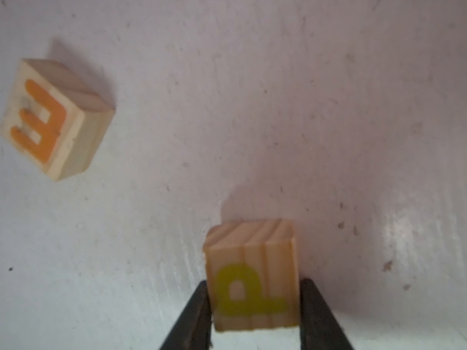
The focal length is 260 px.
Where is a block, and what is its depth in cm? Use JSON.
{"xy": [248, 250], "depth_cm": 8.1}
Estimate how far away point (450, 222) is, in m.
0.08
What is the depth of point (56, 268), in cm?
12.5
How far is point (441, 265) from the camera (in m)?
0.09
